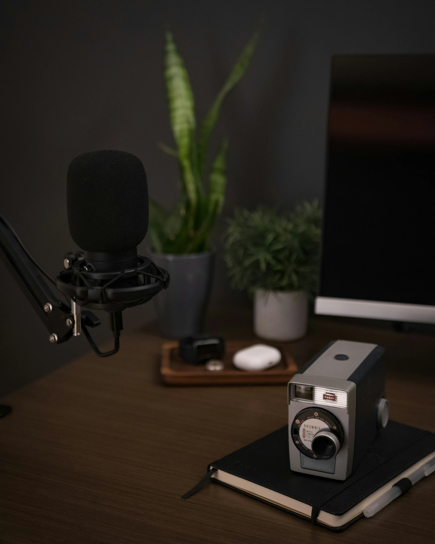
Operator: What's the length of the vector from the gray ceramic pot at x=184, y=292 to the camera dial ring at x=313, y=427?
Robot: 50.0 centimetres
Operator: Determine whether the camera dial ring at x=313, y=427 is narrower than 10 centimetres.
Robot: yep
Operator: How long is the gray ceramic pot at x=184, y=292 physically?
Robot: 13.4 centimetres
Operator: From the camera's point of view, is the gray ceramic pot at x=184, y=292 or the camera dial ring at x=313, y=427 farther away?
Robot: the gray ceramic pot
Operator: Width of the black foam windscreen at x=106, y=201 please.
Robot: 7.5 centimetres
Operator: In the real world, how long is the condenser microphone at x=108, y=238?
Robot: 19.3 centimetres
Operator: Actual length of the wooden tray at x=228, y=373, please.
Robot: 18.5 centimetres
